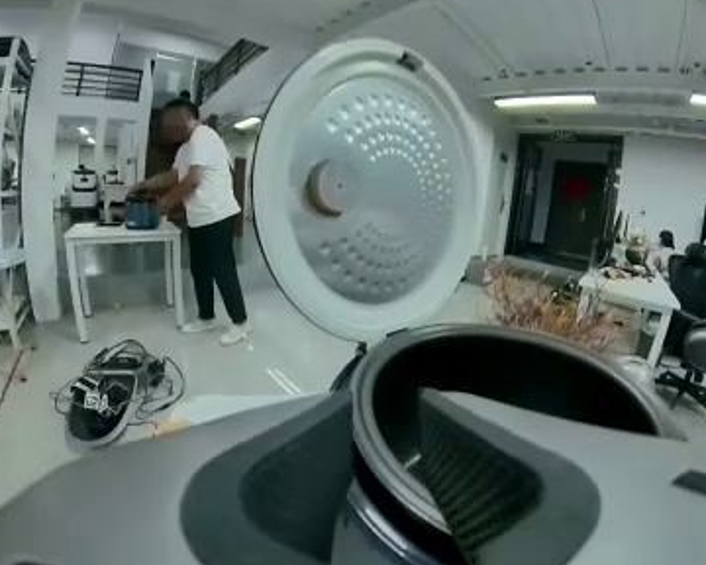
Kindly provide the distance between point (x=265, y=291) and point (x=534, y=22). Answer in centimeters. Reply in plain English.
Point (x=265, y=291) and point (x=534, y=22) sit about 374.5 cm from each other.

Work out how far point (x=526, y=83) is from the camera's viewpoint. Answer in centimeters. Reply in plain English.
The distance between the lens and point (x=526, y=83) is 271.6 cm.

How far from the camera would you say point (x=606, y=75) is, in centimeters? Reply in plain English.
The distance from the camera to point (x=606, y=75) is 202.8 cm.

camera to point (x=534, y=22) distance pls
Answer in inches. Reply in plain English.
In camera coordinates, point (x=534, y=22) has a depth of 67.3 in.

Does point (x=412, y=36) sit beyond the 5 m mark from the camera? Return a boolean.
false

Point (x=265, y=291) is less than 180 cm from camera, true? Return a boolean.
false

